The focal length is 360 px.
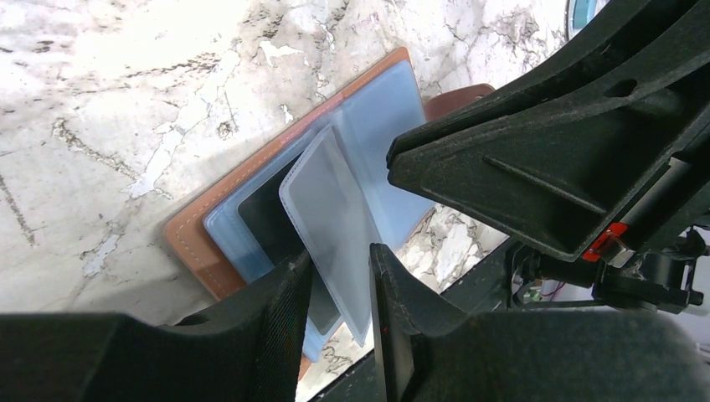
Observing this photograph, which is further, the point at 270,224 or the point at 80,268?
the point at 270,224

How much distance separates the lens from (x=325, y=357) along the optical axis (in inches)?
7.87

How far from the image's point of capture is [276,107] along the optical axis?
0.15 metres

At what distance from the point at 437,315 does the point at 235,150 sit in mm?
103

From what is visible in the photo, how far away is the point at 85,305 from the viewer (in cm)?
11.3

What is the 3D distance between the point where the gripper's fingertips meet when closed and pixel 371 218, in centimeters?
5.3

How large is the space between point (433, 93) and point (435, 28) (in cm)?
4.0

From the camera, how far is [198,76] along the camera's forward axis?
0.418 ft

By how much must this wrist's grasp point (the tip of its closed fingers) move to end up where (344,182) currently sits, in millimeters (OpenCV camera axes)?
(1, -30, 25)

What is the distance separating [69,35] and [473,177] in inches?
5.36

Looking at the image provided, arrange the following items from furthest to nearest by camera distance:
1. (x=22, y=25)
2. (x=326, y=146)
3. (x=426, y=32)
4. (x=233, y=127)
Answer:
(x=426, y=32) → (x=326, y=146) → (x=233, y=127) → (x=22, y=25)

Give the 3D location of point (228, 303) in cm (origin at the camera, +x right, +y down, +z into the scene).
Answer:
(-3.0, 2.3, 8.5)

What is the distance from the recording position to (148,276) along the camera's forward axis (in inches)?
4.94

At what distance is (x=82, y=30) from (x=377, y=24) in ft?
0.43

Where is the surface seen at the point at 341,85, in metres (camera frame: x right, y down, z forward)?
(-0.008, -0.059, 0.178)

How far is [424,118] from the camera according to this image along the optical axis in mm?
218

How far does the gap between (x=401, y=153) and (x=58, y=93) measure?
4.29 inches

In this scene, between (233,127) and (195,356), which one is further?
(233,127)

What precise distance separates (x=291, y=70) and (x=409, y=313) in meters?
0.12

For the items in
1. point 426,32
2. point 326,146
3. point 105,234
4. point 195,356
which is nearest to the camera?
point 195,356

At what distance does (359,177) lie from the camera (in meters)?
0.19

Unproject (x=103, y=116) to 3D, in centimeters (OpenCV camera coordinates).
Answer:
(-7.7, -2.7, 10.9)

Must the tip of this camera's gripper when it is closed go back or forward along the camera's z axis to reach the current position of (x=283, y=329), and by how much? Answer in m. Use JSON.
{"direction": "back", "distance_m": 0.062}

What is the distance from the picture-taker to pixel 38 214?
0.10 metres

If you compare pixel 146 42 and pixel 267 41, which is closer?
pixel 146 42

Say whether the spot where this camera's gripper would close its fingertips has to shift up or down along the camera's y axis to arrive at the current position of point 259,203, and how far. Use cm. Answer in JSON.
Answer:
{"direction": "up", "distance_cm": 1.9}

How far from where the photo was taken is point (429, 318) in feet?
0.24
